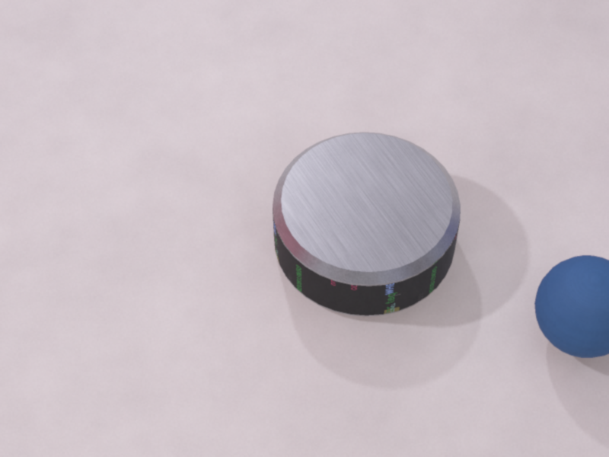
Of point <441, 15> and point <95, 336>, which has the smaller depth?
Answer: point <95, 336>
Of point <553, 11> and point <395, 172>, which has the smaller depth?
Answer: point <395, 172>
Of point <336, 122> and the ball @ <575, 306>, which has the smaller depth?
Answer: the ball @ <575, 306>
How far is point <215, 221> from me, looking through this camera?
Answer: ~57.9 cm
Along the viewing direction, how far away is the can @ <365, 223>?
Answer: ~53.5 cm
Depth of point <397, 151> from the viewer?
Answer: ~55.8 cm
